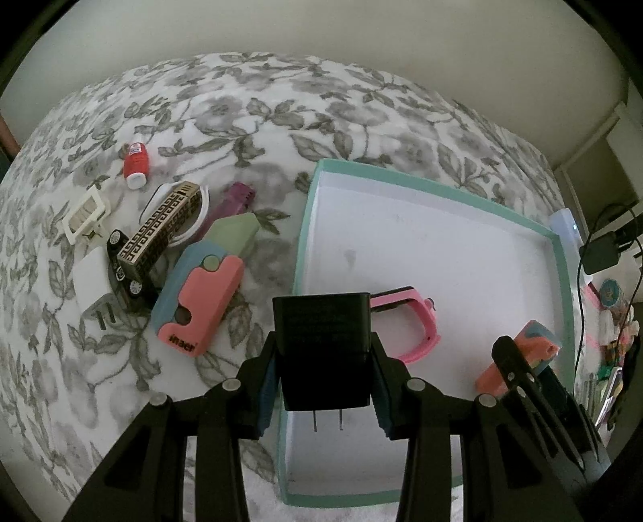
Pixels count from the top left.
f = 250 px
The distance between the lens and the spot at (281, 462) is 11.4 centimetres.
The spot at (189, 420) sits 6.5 centimetres from the camera.
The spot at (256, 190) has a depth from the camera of 18.7 centimetres.
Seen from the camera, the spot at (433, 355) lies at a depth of 16.1 centimetres.
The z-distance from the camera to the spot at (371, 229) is 18.5 centimetres.
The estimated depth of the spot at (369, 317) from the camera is 10.1 centimetres.
